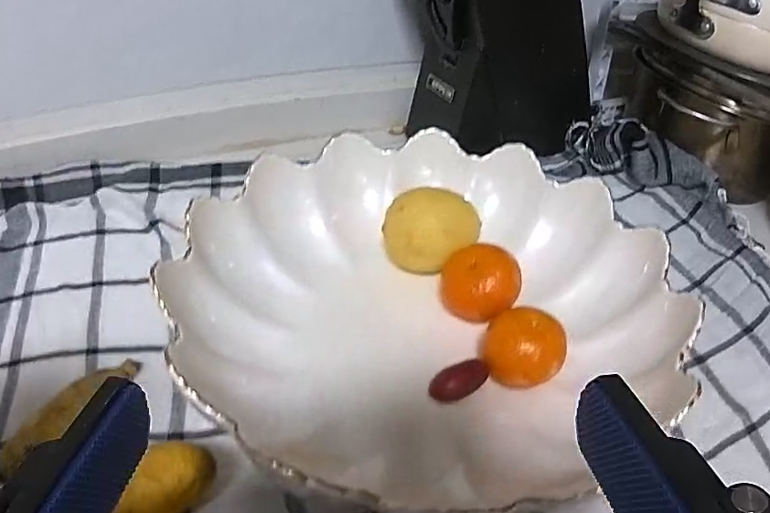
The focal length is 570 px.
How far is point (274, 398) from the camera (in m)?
0.281
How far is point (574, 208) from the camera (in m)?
0.361
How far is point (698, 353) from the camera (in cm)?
32.1
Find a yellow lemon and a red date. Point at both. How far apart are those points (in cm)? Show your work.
Yellow lemon: pixel (430, 230), depth ≈ 34.0 cm
Red date: pixel (457, 381), depth ≈ 27.9 cm
Gap across the image ≈ 7.7 cm
Depth gap = 34.0 - 27.9 = 6.1 cm
Distance = √(gap across the image² + depth gap²) = √(7.7² + 6.1²) = 9.8 cm
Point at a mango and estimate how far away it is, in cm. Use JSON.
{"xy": [163, 494], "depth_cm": 20.3}
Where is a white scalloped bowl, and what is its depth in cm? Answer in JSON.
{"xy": [318, 270], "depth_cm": 36.6}
